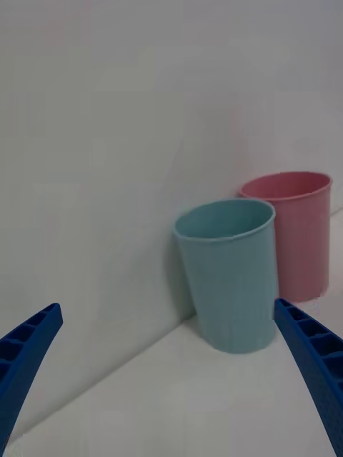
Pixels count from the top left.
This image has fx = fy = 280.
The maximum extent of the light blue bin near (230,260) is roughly 26.7 centimeters.
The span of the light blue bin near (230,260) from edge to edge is 14.8 centimeters.
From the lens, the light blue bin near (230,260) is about 40.3 centimeters away.
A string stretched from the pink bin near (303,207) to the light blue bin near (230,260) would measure 17.1 centimeters.
